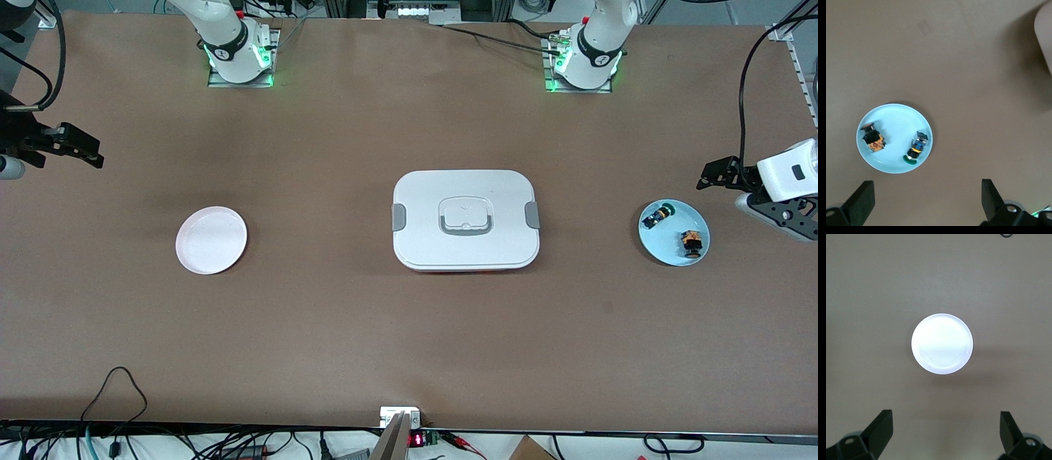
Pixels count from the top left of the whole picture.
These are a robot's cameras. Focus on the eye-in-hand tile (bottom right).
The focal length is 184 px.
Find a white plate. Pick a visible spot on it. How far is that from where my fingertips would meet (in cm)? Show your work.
Where the fingertips would meet: at (947, 415), depth ≈ 16.4 cm
White plate: at (942, 343), depth ≈ 56.6 cm
Ahead = object depth − fingertip depth = 56.6 − 16.4 = 40.2 cm
Right of the fingertips ≈ -4.3 cm
Down from the fingertips ≈ -7.6 cm
Distance = √(ahead² + right² + down²) = √(40.2² + (-4.3)² + (-7.6)²) = 41.1 cm
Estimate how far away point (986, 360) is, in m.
0.582
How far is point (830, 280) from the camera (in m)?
0.533
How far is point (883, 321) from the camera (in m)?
0.555
